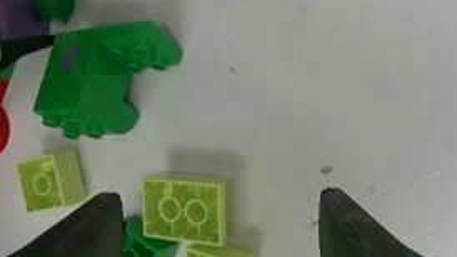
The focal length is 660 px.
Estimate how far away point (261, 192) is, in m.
0.337
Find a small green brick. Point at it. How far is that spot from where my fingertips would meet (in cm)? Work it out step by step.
Where the fingertips would meet: at (220, 205), depth ~ 14.9 cm
Small green brick: at (52, 181), depth ~ 37.8 cm
Ahead = object depth - fingertip depth = 37.8 - 14.9 = 22.9 cm
Right of the fingertips ~ -10.4 cm
Down from the fingertips ~ 1.6 cm
Distance = sqrt(ahead**2 + right**2 + down**2) = sqrt(22.9**2 + (-10.4)**2 + 1.6**2) = 25.2 cm
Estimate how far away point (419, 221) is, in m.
0.301
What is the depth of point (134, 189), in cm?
37.5
